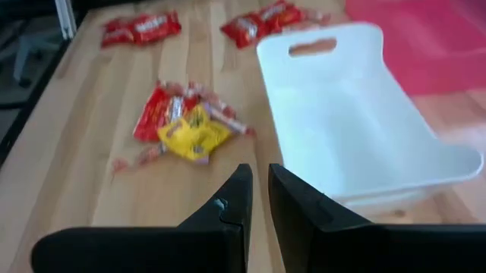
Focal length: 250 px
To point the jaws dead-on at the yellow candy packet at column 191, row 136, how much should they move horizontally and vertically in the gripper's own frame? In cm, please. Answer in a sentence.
To center the yellow candy packet at column 191, row 136 on the tool axis, the gripper moves 6.7 cm left and 4.2 cm down.
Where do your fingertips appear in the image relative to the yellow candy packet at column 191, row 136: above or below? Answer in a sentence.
In the image, the fingertips are below the yellow candy packet at column 191, row 136.
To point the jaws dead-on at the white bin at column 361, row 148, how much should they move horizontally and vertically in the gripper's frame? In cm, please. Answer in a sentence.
To center the white bin at column 361, row 148 on the tool axis, the gripper moves 12.0 cm right and 5.1 cm down.
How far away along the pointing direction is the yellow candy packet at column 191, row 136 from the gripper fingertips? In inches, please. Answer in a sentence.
Depth-wise, along the approach, the yellow candy packet at column 191, row 136 lies in front of the fingers by 6.4 in.
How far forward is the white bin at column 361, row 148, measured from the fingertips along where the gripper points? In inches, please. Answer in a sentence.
Along where the gripper points, the separation between its tips and the white bin at column 361, row 148 is 5.9 in.
